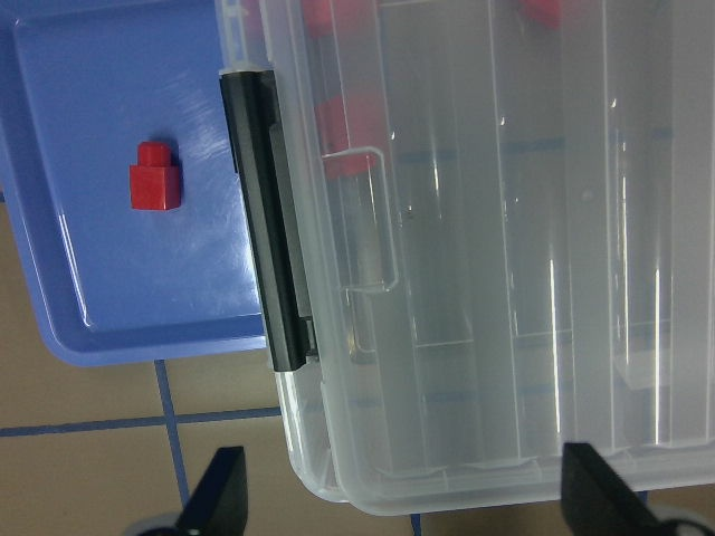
Between point (258,225) and point (18,252), which is nearer the lens? Answer in a sentence.
=> Point (258,225) sits closer.
The red block at (153,182) to point (163,125), how far? Roughly is fine. Tell me briefly.
=> About 6 centimeters.
How much is the distance from point (18,252) to point (137,499)? Roughly is fine. Tell me briefly.
=> Best guess: 28 centimeters.
Which one is more distant from the lens: the red block at (153,182) or point (91,481)? Tell me briefly.
=> Point (91,481), by depth.
Give the depth of point (146,217) relative to the camera. Roughly is fine. Answer in a sentence.
=> It's about 48 centimeters away.
